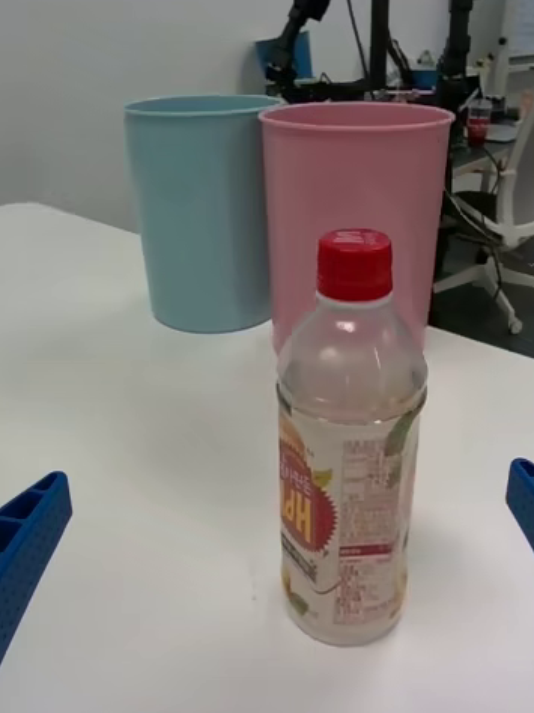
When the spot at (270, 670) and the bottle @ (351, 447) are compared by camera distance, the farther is the spot at (270, 670).
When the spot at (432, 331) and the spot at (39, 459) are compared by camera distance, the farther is the spot at (432, 331).
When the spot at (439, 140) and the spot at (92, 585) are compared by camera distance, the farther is the spot at (439, 140).
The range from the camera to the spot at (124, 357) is 581 mm.
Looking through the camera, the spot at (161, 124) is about 514 mm away.
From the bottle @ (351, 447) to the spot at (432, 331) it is 390 mm.
